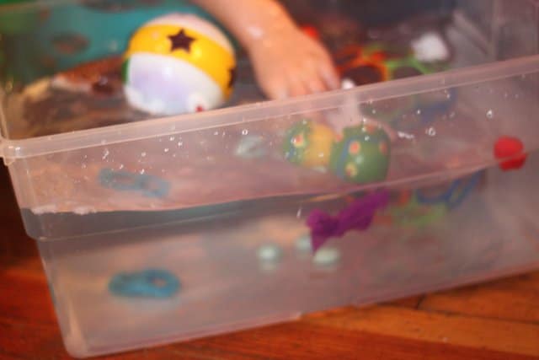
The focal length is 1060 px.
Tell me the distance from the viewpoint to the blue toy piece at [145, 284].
~95.9 cm.
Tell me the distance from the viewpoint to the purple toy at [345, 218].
~94.2 cm.
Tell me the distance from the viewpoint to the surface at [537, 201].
~99.2 cm.
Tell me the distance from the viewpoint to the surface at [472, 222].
~100.1 cm.
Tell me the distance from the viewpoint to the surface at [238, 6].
~107.7 cm.
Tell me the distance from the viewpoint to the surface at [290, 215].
~95.2 cm.
